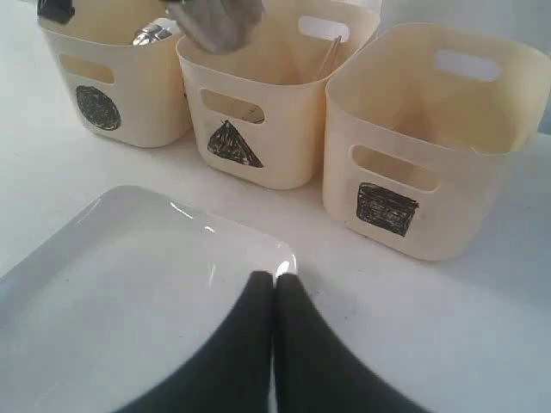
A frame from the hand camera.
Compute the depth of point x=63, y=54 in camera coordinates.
51.6 centimetres
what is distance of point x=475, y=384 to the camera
33.6 centimetres
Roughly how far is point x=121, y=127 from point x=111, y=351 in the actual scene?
30.4 centimetres
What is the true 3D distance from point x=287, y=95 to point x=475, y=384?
29.5 centimetres
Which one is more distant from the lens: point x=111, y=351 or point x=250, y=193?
Point x=250, y=193
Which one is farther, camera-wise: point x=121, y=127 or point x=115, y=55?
Point x=121, y=127
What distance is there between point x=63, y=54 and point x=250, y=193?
28.2 centimetres
